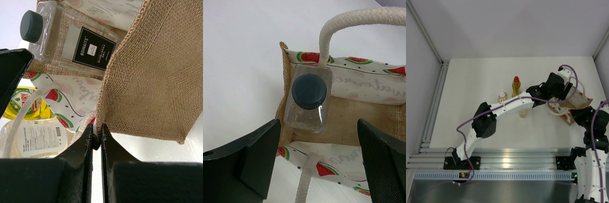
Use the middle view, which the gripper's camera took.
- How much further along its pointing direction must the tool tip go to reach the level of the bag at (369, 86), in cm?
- About 10.4 cm.
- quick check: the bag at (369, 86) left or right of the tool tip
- Right.
